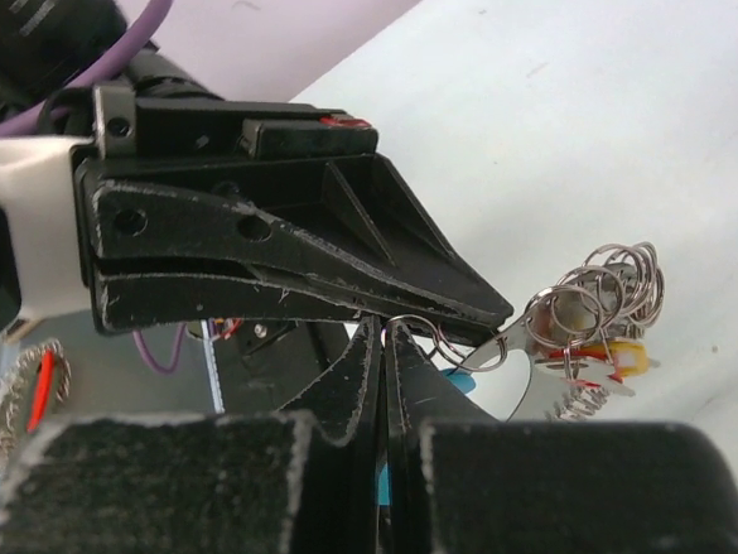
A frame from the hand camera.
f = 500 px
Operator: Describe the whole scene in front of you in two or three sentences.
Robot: Black gripper fingers at the bottom of the view meet a second black gripper reaching in from the left, beside a bunch of metal rings with a small yellow and red piece and a coiled spring. They are over a white surface, with a pinkish area behind it. Purple cable and a blurry coil with something red are visible on the left.
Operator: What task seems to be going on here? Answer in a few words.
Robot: Handling a bunch of metal rings with two grippers
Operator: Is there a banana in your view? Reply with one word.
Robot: No
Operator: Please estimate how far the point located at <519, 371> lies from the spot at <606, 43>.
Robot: 14.0 inches
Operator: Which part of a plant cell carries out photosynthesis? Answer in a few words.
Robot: The chloroplast
